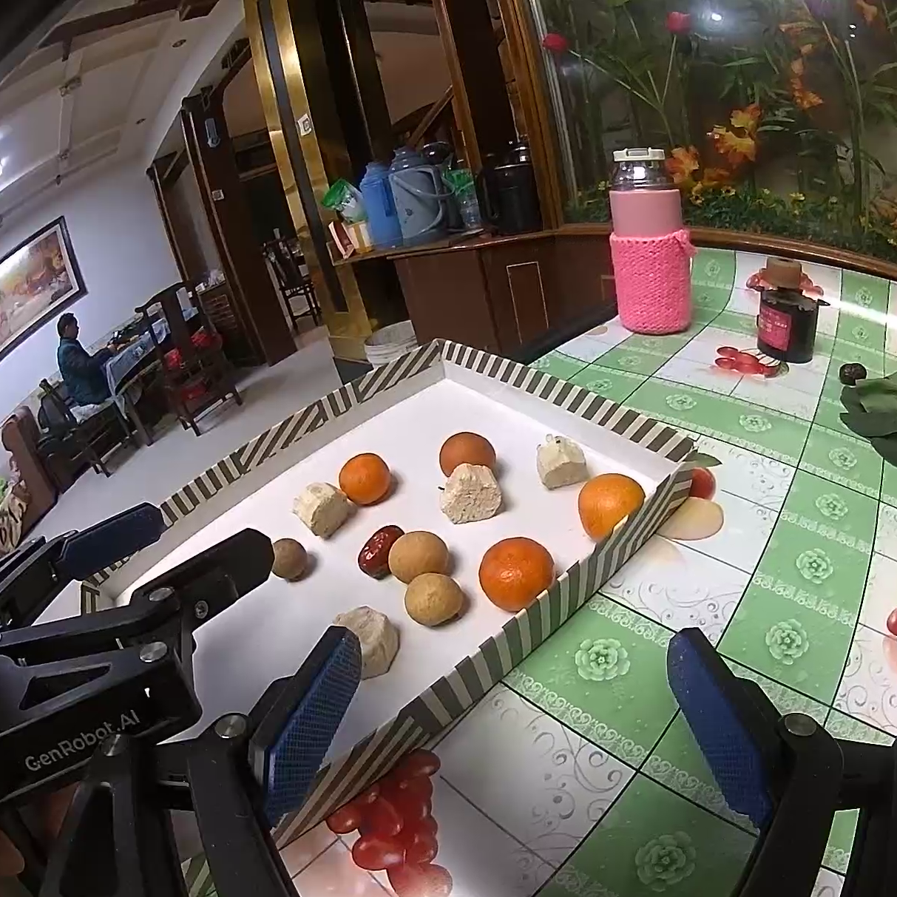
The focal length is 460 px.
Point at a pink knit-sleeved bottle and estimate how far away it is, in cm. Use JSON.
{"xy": [649, 238], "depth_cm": 34.0}
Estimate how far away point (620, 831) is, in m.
0.12
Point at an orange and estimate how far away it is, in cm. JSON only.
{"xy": [514, 569], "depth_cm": 18.3}
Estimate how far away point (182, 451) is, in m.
2.33
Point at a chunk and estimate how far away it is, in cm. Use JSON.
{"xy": [321, 505], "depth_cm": 22.9}
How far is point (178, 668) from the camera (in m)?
0.07
